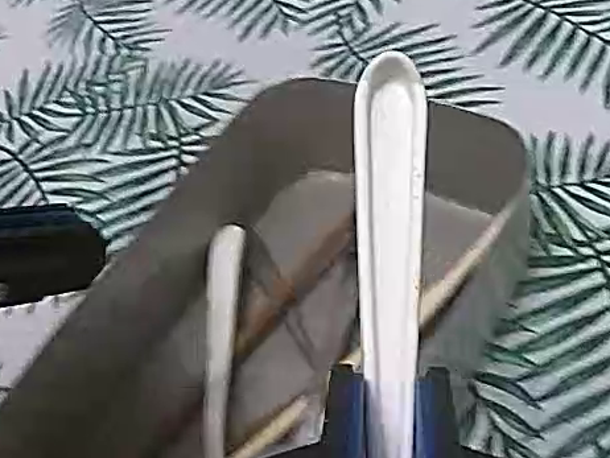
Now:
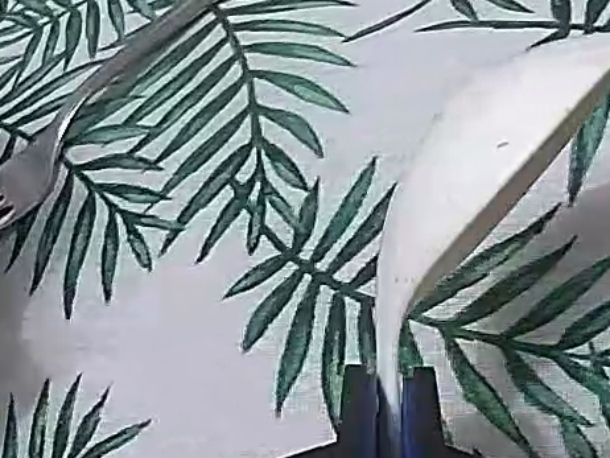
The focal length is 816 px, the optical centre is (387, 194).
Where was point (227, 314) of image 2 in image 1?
out of view
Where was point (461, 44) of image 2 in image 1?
out of view
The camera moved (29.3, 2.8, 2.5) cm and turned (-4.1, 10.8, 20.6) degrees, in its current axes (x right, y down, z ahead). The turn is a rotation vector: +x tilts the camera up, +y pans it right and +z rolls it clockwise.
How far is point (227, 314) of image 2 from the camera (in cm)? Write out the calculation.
Same point in image 1: out of view, so can't triangulate
Depth ≈ 19.4 cm
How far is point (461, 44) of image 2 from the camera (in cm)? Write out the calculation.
Same point in image 1: out of view, so can't triangulate
Depth ≈ 22.9 cm
